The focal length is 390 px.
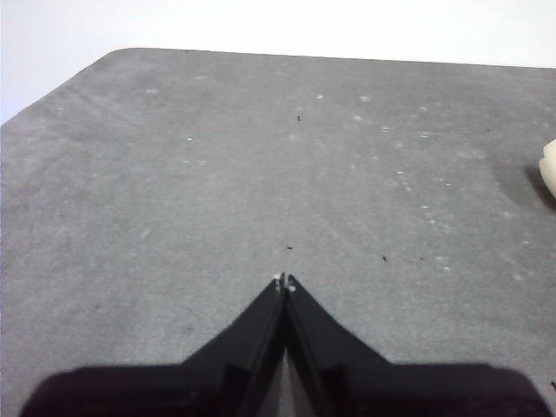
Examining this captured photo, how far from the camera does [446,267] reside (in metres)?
0.286

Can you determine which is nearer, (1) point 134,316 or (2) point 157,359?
(2) point 157,359

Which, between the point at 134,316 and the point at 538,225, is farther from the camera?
the point at 538,225

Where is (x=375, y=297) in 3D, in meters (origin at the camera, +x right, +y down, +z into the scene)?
(0.060, 0.059, 0.261)

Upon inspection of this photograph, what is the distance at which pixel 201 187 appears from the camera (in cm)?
35.6

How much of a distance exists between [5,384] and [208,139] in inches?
11.36

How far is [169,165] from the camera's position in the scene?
385mm

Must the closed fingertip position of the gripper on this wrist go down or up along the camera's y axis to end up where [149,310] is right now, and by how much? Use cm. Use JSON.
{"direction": "down", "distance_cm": 3.3}

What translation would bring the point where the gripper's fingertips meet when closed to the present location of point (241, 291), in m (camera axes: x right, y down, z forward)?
(-0.029, 0.025, 0.138)

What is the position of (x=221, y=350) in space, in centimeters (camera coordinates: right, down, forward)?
(-1.3, 3.0, 8.4)

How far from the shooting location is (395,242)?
0.306 m

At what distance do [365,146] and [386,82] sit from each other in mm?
226

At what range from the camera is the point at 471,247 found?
0.305 metres

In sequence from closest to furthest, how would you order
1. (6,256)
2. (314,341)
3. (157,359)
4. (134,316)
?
(314,341) → (157,359) → (134,316) → (6,256)

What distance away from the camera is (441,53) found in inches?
26.75

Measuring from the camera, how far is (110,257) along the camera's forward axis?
0.281m

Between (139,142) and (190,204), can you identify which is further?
(139,142)

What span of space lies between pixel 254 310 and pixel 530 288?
0.802 ft

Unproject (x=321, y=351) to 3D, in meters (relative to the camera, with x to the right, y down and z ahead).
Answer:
(0.008, 0.030, 0.083)

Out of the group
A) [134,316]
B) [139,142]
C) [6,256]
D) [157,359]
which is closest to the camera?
[157,359]

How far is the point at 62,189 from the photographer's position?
1.126ft

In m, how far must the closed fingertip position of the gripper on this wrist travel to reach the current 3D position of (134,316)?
0.154

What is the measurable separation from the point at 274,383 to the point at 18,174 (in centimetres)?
35.7

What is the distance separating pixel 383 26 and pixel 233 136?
15.07 inches

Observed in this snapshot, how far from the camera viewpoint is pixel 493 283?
10.79 inches

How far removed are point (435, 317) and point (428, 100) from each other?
389mm

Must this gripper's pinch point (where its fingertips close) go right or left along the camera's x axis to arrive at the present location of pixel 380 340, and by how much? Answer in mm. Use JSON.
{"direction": "right", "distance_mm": 56}
